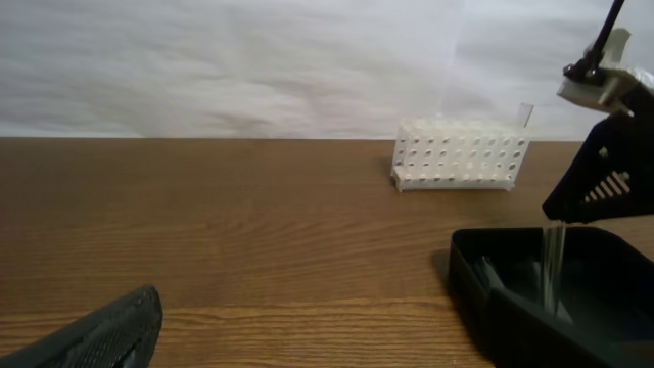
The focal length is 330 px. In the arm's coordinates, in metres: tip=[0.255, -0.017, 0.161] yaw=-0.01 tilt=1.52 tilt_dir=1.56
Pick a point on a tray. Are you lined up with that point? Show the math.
Tray: pixel (480, 281)
Where the gripper would land if lowered vertically: below the picture
Error right in the picture ≈ 0.134 m
Error up in the picture ≈ 0.145 m
Picture right, in the arm's axes = (cos(yaw), sin(yaw)) = (cos(-0.01), sin(-0.01)) = (1.000, -0.010)
Picture up, in the arm's axes = (-sin(yaw), cos(yaw)) = (0.010, 1.000)
Move = error right × picture right + error up × picture up = 0.134 × (1.000, -0.010) + 0.145 × (0.010, 1.000) = (0.135, 0.144) m
Goal = tip + move = (0.255, -0.017) + (0.135, 0.144) = (0.390, 0.127) m
Distance to move = √(0.135² + 0.144²) = 0.197 m
Lined up (within 0.02 m)? 0.197 ≥ 0.02, so no
